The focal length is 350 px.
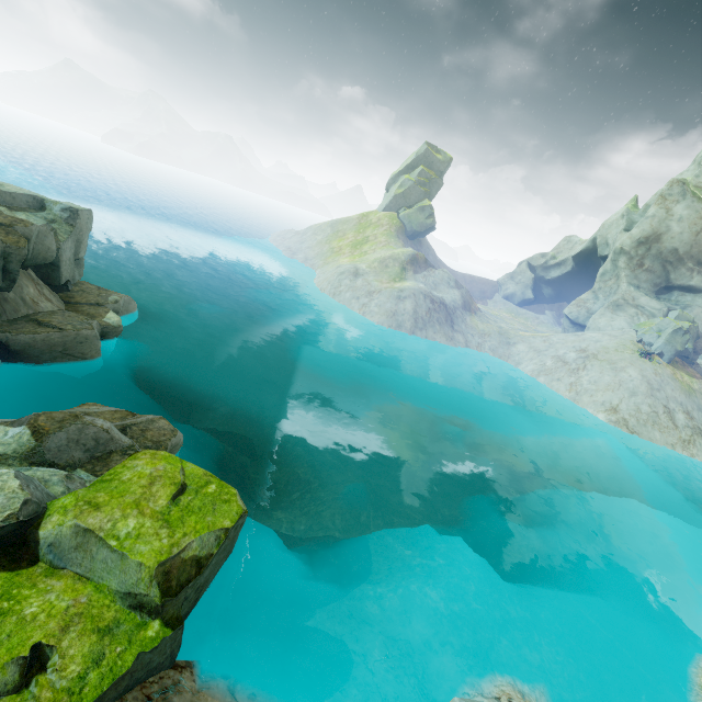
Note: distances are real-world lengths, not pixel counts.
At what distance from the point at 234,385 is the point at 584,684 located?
1149 inches

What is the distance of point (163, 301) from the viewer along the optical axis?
46.1 metres

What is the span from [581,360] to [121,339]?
4477 cm

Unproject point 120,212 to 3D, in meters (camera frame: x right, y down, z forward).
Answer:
(-52.42, -31.50, 79.69)

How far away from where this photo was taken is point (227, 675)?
8.23 meters

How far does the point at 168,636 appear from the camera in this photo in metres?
6.77

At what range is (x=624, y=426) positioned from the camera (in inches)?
1314

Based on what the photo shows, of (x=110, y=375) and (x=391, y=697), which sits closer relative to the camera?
(x=391, y=697)

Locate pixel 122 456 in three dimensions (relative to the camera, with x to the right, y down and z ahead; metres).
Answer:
(-7.09, 3.28, 10.88)

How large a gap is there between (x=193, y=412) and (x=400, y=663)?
77.1 ft

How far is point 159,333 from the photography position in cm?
3356

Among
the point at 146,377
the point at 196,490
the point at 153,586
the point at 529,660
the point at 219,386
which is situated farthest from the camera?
the point at 219,386

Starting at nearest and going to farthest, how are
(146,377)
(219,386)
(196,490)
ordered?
(196,490) < (146,377) < (219,386)

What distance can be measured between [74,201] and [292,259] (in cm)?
4687

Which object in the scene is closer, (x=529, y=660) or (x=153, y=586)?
(x=153, y=586)

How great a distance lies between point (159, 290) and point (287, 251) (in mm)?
23282

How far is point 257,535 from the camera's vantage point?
507 inches

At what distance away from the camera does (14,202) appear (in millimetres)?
19328

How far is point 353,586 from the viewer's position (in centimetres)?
1290

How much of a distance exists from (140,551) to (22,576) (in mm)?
2023

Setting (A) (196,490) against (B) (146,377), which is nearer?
(A) (196,490)

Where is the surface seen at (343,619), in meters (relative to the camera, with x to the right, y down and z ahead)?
(-0.23, 8.52, 11.16)

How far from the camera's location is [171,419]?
66.8ft
